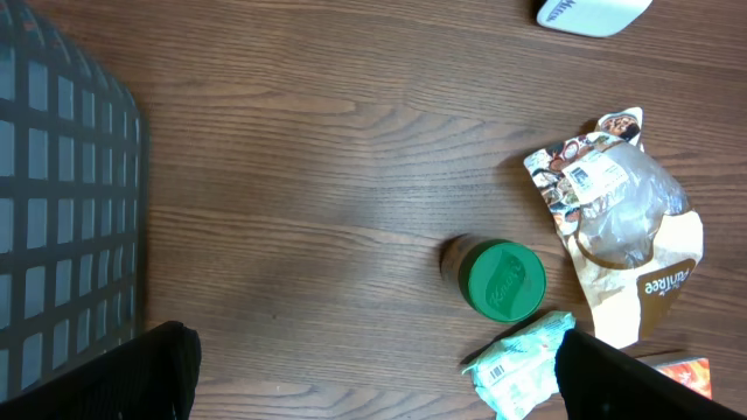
- Gripper needs to go left or right to reach the dark grid basket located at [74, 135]?
= left
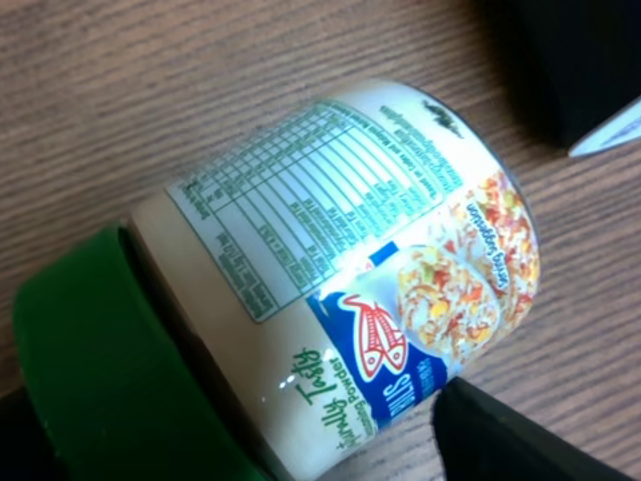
- Gripper needs to go left or right to reach the green lid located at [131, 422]?
= left
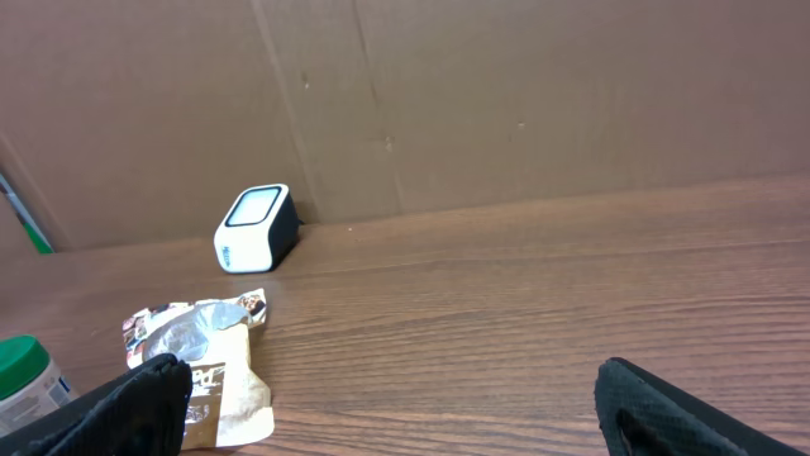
- Gripper needs to go left or right to reach the green lid?
= left
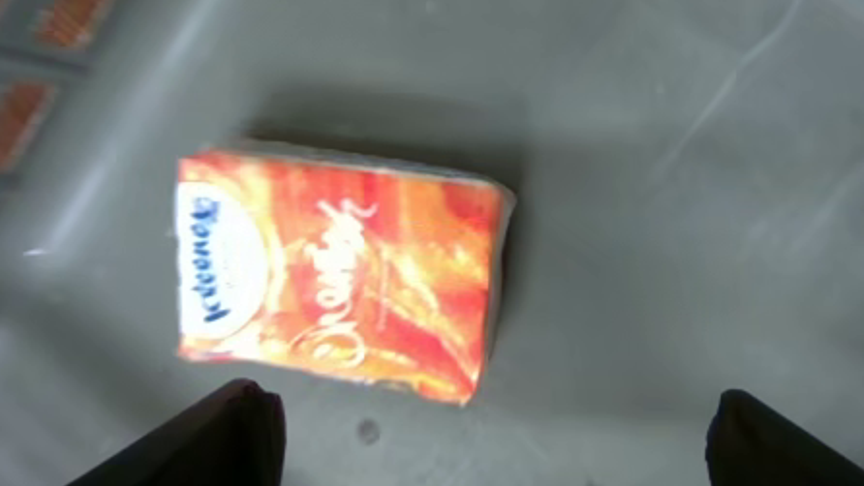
- Gripper needs to go left or right to reach the white label located at [223, 260]?
= left
